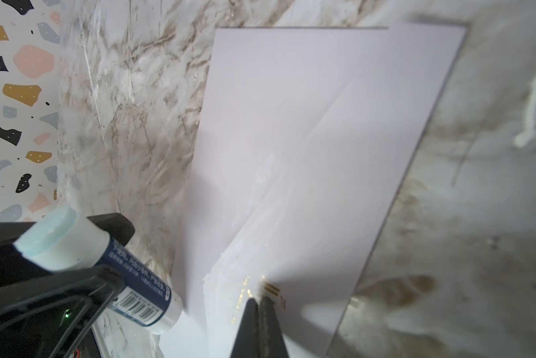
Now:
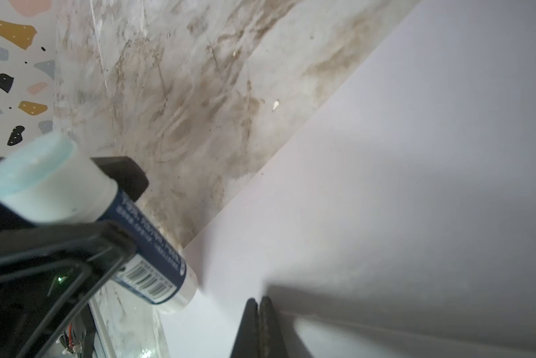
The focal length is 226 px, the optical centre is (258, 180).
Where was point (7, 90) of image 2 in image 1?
[15, 143]
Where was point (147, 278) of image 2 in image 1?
[136, 305]
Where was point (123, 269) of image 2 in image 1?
[116, 299]
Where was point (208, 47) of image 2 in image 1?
[179, 116]
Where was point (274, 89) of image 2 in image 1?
[227, 152]
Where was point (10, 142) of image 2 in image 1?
[18, 190]
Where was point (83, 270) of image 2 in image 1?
[86, 302]
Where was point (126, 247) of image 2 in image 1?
[117, 283]
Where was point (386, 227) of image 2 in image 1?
[295, 250]
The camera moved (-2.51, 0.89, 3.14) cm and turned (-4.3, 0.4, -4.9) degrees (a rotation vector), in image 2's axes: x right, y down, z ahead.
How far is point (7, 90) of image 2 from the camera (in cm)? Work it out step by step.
In image 1: (15, 143)
Lens distortion: small, but non-square pixels can throw off triangulation
Estimated depth ≈ 42.6 cm
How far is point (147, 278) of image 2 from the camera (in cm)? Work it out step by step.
In image 1: (136, 305)
Lens distortion: small, but non-square pixels can throw off triangulation
Estimated depth ≈ 9.3 cm
